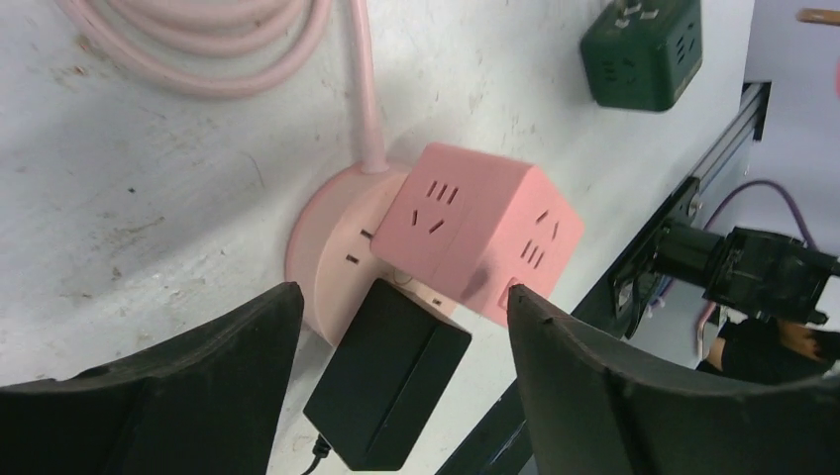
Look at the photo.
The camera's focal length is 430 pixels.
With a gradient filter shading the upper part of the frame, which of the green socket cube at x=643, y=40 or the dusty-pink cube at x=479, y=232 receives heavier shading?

the green socket cube

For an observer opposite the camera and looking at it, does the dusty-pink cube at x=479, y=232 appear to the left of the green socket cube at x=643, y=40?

no

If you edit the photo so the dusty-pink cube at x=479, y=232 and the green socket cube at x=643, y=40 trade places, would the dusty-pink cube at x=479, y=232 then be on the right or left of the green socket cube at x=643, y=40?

right

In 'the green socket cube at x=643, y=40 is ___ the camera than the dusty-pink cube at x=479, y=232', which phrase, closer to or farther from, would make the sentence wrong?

closer to

